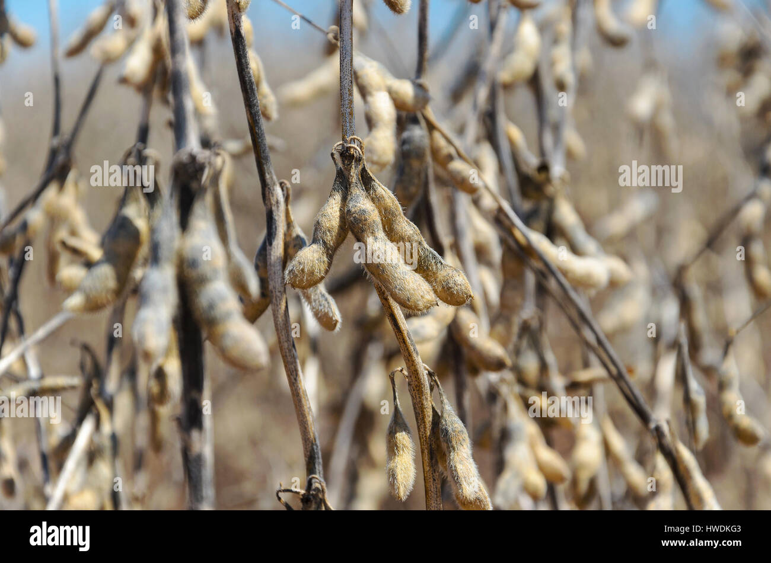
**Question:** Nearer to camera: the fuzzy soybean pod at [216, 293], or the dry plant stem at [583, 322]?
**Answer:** The fuzzy soybean pod, I think.

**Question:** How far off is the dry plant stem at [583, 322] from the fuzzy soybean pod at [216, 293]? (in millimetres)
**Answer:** Roughly 130 millimetres in a straight line.

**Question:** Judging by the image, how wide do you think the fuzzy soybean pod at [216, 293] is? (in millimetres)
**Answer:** About 11 millimetres across.

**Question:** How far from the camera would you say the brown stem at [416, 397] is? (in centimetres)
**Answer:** Its depth is about 25.0 centimetres.

